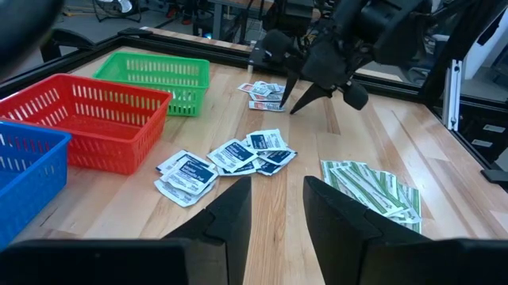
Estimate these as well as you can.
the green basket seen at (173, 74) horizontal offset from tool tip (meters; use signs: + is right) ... -0.16
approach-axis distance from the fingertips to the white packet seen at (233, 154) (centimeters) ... 21
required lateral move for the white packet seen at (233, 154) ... left
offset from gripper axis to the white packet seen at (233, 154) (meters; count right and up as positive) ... [-0.04, -0.07]
